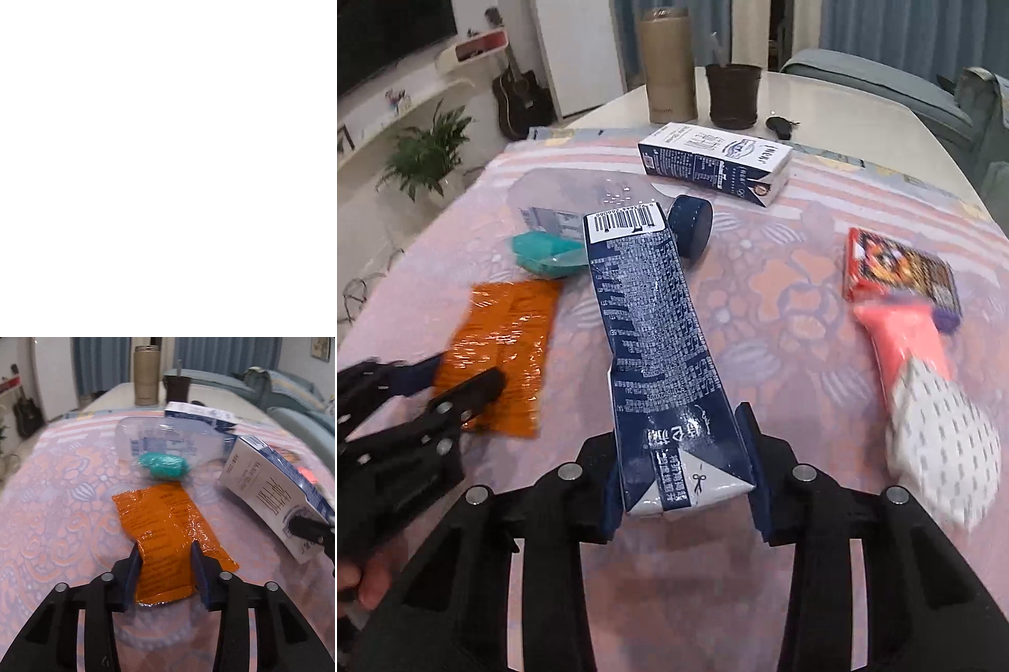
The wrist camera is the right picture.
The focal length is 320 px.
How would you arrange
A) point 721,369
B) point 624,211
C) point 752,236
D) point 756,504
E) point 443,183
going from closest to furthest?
1. point 756,504
2. point 624,211
3. point 721,369
4. point 752,236
5. point 443,183

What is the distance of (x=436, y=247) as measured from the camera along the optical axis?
0.919 ft

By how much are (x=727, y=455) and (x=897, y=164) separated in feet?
1.450

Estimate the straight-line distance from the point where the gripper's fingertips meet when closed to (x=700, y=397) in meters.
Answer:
0.038

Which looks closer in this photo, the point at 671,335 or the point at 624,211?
the point at 671,335

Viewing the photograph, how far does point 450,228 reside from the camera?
0.979 ft

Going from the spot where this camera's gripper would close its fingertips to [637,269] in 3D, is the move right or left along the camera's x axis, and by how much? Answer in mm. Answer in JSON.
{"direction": "left", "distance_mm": 22}

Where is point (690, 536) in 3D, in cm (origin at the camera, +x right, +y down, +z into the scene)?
(0.7, 8.8, 12.0)

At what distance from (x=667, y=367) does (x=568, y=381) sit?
9.0 cm

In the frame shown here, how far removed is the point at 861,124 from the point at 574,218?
535mm

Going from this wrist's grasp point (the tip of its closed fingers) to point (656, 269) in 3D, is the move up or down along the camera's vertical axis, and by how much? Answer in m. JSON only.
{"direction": "up", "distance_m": 0.062}

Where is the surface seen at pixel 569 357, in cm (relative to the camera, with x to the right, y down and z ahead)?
(-6.1, 1.2, 17.8)

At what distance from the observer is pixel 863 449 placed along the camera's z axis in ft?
0.424

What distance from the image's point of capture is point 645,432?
3.53 inches

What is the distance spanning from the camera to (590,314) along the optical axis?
7.67 inches

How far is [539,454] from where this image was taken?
14.7 cm

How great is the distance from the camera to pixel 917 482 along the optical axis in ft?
0.293

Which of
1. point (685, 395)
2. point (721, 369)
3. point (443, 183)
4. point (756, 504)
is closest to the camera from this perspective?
point (756, 504)

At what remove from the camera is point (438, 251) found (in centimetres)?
27.3

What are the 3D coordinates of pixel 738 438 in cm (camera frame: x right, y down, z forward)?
(1.8, 3.0, 8.7)

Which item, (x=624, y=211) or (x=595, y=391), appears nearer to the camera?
(x=624, y=211)

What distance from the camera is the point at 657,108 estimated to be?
1.199ft

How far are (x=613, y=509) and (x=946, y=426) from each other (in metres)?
0.147

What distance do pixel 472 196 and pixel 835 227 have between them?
16.99 inches

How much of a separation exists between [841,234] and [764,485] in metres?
0.213

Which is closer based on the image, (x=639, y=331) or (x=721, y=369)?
(x=639, y=331)

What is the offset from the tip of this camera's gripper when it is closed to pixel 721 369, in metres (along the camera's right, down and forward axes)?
(0.017, -0.019, 0.035)
